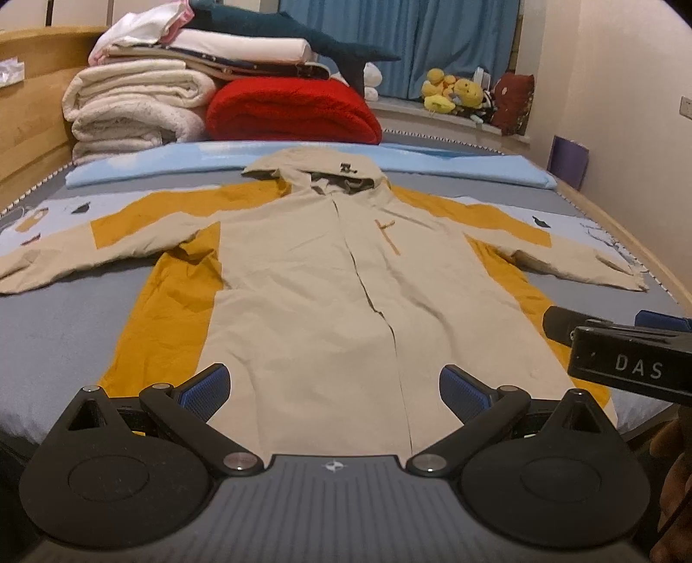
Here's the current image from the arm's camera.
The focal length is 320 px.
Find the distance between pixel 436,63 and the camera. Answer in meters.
1.730 metres
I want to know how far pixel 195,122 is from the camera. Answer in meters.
0.835 metres
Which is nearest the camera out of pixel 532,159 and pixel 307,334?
pixel 307,334
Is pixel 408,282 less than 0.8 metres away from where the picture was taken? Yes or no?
yes
